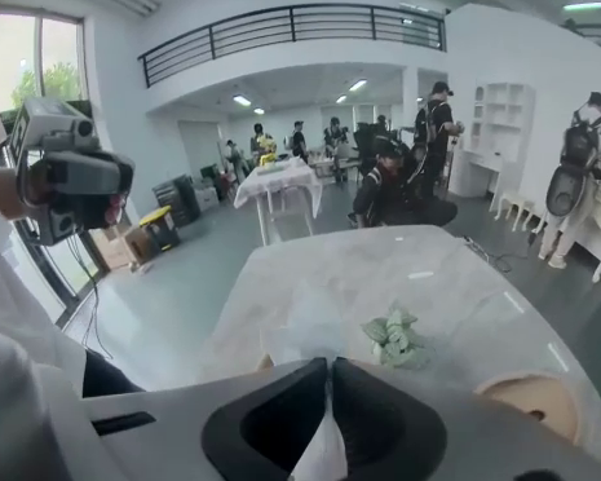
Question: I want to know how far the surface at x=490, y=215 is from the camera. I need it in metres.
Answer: The camera is 1.902 m from the surface at x=490, y=215.

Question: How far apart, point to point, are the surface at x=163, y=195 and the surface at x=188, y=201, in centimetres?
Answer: Looks like 41.5 cm.

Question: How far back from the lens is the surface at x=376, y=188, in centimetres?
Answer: The camera is 135.8 cm from the surface at x=376, y=188.

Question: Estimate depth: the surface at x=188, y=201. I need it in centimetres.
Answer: 314.3 cm, roughly.

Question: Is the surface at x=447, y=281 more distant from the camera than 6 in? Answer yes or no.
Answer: Yes.

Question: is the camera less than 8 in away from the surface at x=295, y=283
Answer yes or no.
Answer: No.

